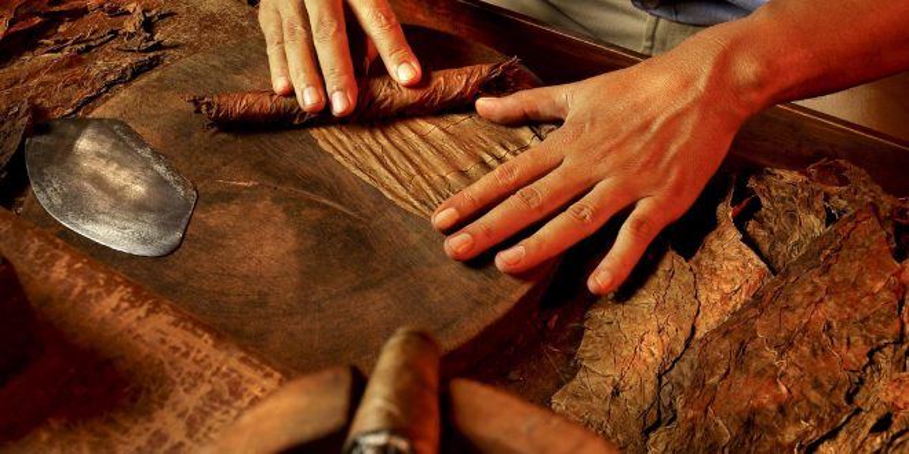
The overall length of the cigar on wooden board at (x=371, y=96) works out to twenty centimetres.
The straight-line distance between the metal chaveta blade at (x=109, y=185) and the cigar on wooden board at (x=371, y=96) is fifteen centimetres.
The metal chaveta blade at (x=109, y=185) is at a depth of sixty-four centimetres.
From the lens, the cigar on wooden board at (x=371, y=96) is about sixty-eight centimetres away.
